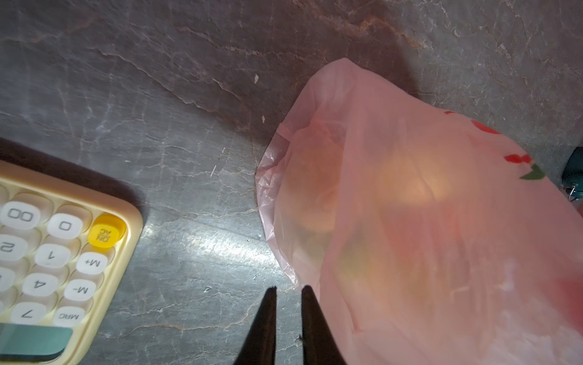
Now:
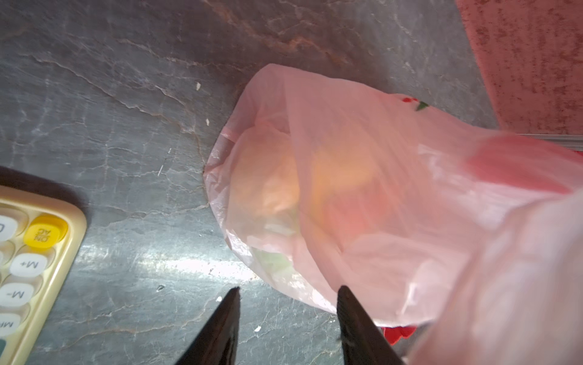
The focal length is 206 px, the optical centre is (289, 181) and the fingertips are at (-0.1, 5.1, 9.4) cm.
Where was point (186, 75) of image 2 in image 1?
[245, 67]
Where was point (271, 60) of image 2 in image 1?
[337, 47]
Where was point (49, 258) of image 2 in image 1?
[109, 258]
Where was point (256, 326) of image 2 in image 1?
[296, 335]
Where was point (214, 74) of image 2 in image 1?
[273, 64]
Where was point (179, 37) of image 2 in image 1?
[239, 22]
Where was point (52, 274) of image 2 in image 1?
[112, 271]
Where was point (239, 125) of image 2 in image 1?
[297, 123]
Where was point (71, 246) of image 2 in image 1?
[129, 245]
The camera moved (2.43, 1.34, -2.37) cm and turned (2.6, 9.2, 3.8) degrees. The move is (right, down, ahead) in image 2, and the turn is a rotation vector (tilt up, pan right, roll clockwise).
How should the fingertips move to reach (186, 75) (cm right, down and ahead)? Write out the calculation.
Same point in image 1: (245, 67)
Lens distortion: small
With the camera's turn undone = (245, 67) rotated by (-2.6, -9.2, -3.8) degrees = (203, 78)
Disparity in x = 203 - 186 = 17 px
Pixels from centre = 203 - 289 = -86 px
Depth = (focal length * move right - pixels from centre * move ahead) / disparity = (206 * 2.43 - (-86) * (-2.37)) / 17 = (500.58 - 203.82) / 17 = 296.76 / 17 = 17.5 cm
Right of the camera ≈ -8.7 cm
Down from the camera ≈ -8.4 cm
From the fingertips = (right, down, depth) - fingertips = (-8.7, -8.4, 17.5) - (-0.1, 5.1, 9.4) = (-8.6, -13.5, 8.1) cm
Between the fingers? no
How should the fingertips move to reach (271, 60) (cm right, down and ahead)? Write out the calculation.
Same point in image 1: (337, 47)
Lens distortion: small
With the camera's turn undone = (337, 47) rotated by (-2.6, -9.2, -3.8) degrees = (294, 61)
Disparity in x = 294 - 271 = 23 px
Pixels from centre = 294 - 289 = 5 px
Depth = (focal length * move right - pixels from centre * move ahead) / disparity = (206 * 2.43 - 5 * (-2.37)) / 23 = (500.58 - (-11.85)) / 23 = 512.43 / 23 = 22.3 cm
Right of the camera ≈ -2.0 cm
Down from the camera ≈ -12.3 cm
From the fingertips = (right, down, depth) - fingertips = (-2.0, -12.3, 22.3) - (-0.1, 5.1, 9.4) = (-1.9, -17.4, 12.9) cm
Between the fingers? no
